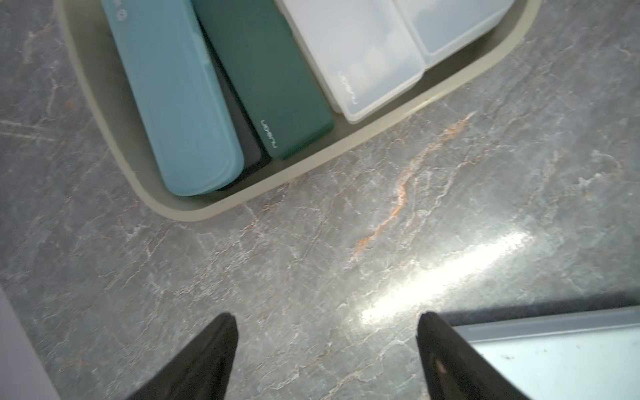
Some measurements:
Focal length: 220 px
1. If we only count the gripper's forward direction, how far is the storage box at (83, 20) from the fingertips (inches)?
7.3 in.
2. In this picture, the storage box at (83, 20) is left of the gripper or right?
Left.
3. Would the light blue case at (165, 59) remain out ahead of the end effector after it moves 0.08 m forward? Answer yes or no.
Yes.
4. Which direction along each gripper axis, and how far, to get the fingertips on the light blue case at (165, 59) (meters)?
0.139 m to the left, then 0.101 m up, then 0.166 m forward.
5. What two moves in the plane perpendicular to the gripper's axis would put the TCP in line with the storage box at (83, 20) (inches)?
8.4 in to the left, then 5.1 in up.
